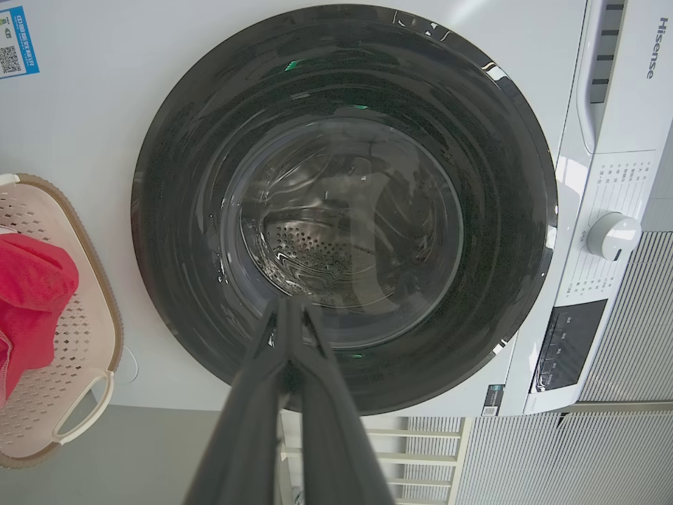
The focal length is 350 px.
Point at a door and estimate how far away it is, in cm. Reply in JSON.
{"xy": [341, 210], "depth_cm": 41.2}
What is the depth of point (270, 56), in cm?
30.5
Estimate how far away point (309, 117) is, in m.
0.352
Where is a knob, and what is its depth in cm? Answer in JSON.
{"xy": [613, 235], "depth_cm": 36.1}
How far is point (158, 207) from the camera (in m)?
0.377
